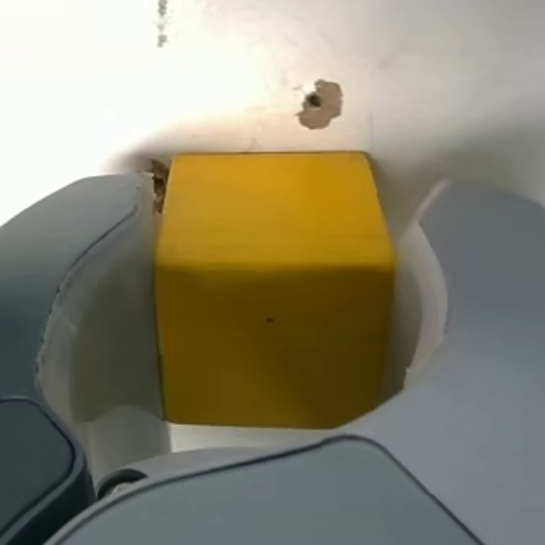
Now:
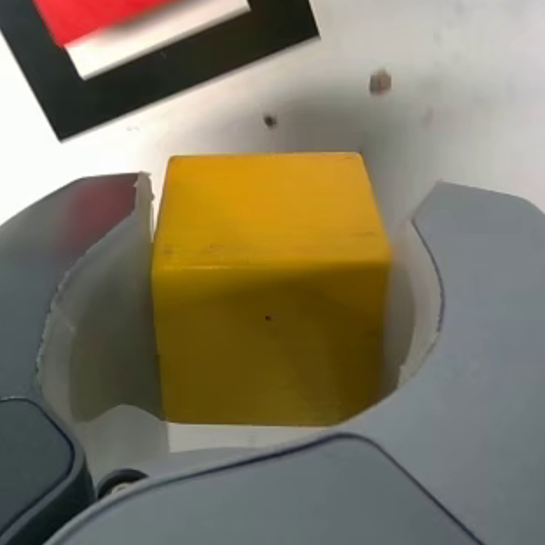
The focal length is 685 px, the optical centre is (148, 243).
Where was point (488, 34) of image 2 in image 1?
out of view
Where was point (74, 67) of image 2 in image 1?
out of view
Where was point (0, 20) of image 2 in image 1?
out of view
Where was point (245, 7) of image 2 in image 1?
out of view
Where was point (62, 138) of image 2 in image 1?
out of view
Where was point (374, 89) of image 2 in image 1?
out of view
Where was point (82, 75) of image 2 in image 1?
out of view
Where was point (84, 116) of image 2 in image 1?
out of view
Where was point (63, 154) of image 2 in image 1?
out of view
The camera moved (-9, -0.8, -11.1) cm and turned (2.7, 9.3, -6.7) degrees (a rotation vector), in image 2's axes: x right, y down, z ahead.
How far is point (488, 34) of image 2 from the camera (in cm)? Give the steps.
In image 1: out of view, so can't triangulate
Estimated depth ≈ 21.9 cm
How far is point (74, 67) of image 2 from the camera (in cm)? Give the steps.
In image 1: out of view, so can't triangulate
Estimated depth ≈ 23.4 cm
